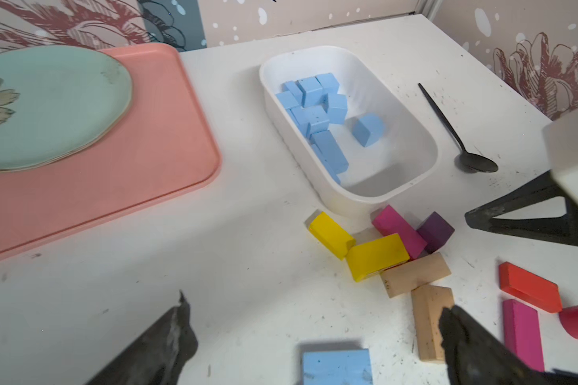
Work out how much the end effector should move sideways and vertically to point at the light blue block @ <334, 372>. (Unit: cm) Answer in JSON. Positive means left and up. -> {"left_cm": -1.8, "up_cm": -16.1}
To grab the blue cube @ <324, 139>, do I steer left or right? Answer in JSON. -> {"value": "right"}
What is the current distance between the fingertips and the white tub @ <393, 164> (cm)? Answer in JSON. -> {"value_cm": 31.8}
